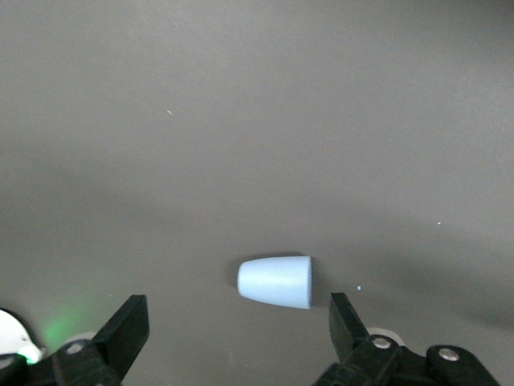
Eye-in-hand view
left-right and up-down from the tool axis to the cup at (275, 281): right by 1 inch and down by 4 inches
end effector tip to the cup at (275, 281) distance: 12 inches
